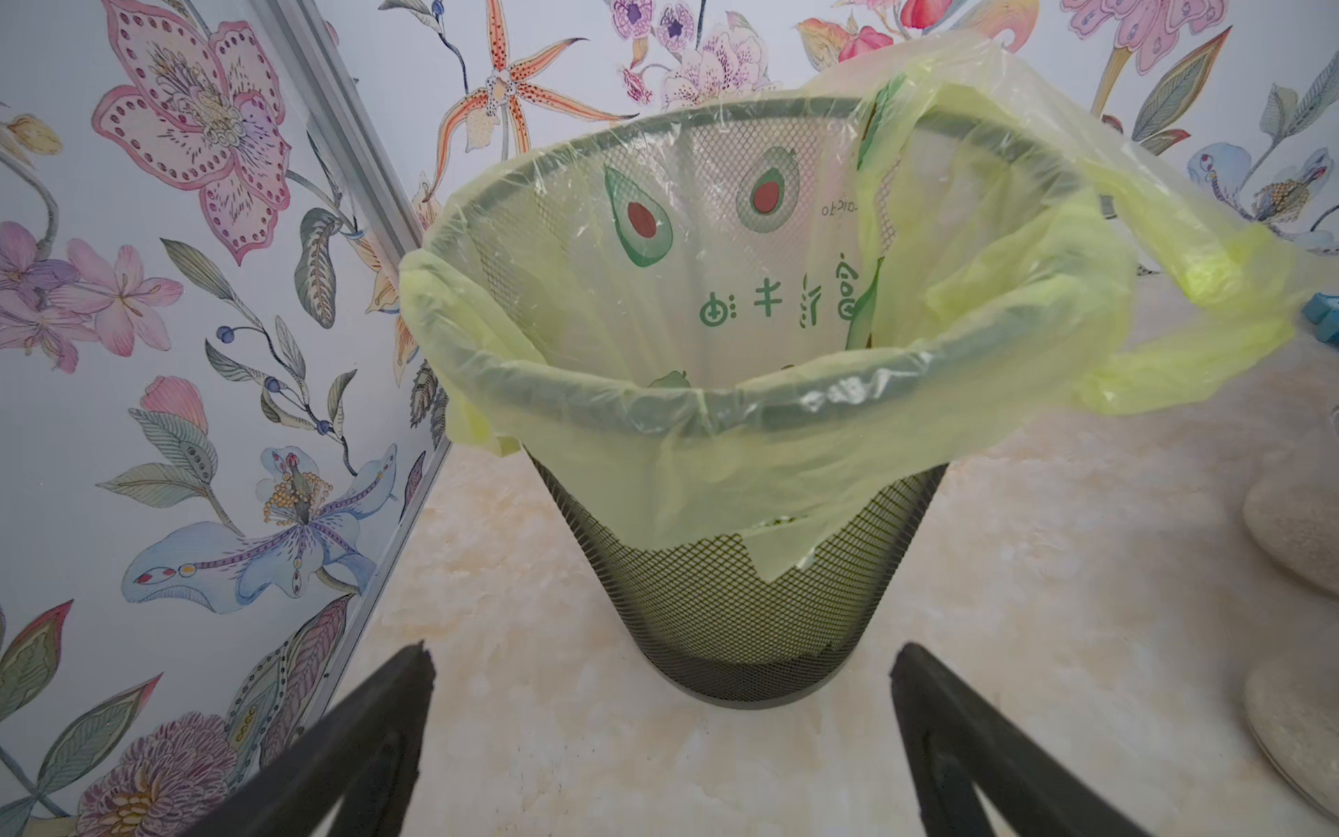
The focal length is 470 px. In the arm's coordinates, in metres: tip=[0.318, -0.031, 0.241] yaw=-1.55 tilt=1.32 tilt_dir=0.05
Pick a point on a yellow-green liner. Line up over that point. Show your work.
Yellow-green liner: pixel (723, 449)
Where the gripper would land: below the picture
Error right in the picture ≈ 0.017 m
Error up in the picture ≈ 0.033 m
Picture right, in the arm's axes = (cos(yaw), sin(yaw)) = (cos(-1.55), sin(-1.55)) = (0.021, -1.000)
Picture up, in the arm's axes = (-sin(yaw), cos(yaw)) = (1.000, 0.021)
Move = error right * picture right + error up * picture up = 0.017 * (0.021, -1.000) + 0.033 * (1.000, 0.021) = (0.033, -0.016) m
Target = tip + move = (0.318, -0.031) + (0.033, -0.016) = (0.351, -0.047) m
Length of the move = sqrt(0.033^2 + (-0.016)^2) = 0.037 m
Lined up before the move (within 0.02 m)? 0.037 >= 0.02, so no
